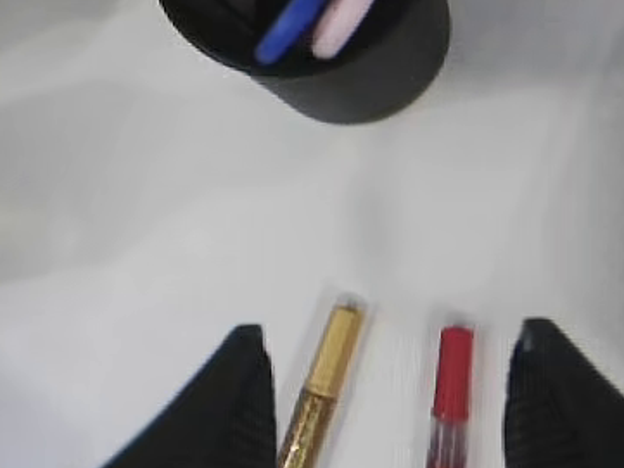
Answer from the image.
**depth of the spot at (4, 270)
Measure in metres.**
The camera is 0.361 m from the spot at (4, 270).

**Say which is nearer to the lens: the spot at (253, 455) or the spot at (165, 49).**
The spot at (253, 455), by the look of it.

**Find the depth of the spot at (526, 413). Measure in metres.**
Looks like 0.105 m.

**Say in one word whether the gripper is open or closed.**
Open

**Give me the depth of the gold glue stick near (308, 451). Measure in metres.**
Looks like 0.321 m.

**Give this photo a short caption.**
Gripper above slim colourful items

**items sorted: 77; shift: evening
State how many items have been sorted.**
77 items have been sorted.

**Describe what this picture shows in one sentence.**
Two dark gripper fingers are over a white surface with a gold stick-like item and a red-topped one lying on it, near a black cup holding a blue item and a pink one.

